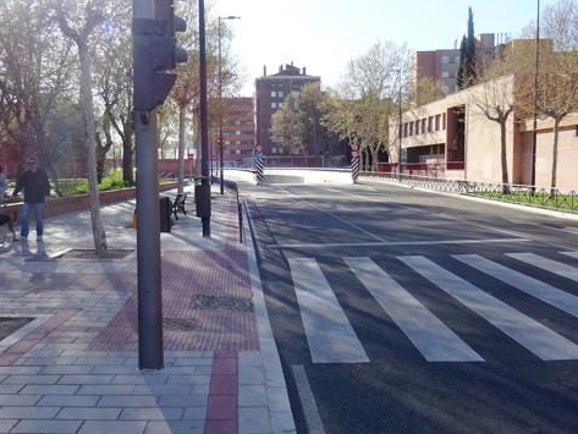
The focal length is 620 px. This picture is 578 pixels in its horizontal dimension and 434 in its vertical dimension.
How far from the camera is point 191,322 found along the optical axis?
6.81 metres

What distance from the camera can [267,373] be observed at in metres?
5.19

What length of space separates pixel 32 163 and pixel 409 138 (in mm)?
55745

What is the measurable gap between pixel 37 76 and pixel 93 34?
6.08 m

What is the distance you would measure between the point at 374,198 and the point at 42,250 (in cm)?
2184

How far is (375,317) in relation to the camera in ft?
24.0

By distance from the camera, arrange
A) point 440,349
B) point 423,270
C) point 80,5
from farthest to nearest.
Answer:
point 80,5
point 423,270
point 440,349

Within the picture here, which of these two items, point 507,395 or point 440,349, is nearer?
point 507,395

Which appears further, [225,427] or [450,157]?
[450,157]

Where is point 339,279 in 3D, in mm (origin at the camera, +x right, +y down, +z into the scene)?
(770, 965, 9609)

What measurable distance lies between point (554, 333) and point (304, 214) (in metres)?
15.6

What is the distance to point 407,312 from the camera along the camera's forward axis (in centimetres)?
755

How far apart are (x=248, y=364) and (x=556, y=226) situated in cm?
1454

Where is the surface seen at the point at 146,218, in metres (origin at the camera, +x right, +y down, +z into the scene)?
(-1.20, 0.01, 5.10)

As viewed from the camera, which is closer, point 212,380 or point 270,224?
point 212,380

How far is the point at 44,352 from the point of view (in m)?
5.54

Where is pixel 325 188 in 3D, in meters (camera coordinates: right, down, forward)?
(2.53, -1.95, 43.15)

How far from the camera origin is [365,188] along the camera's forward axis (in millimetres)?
43301

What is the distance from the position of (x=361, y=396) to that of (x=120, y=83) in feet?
83.4

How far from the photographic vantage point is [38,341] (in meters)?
5.88

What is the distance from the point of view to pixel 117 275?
30.9 ft

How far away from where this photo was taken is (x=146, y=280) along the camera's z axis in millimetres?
5094

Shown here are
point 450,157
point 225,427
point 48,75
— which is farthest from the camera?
point 450,157
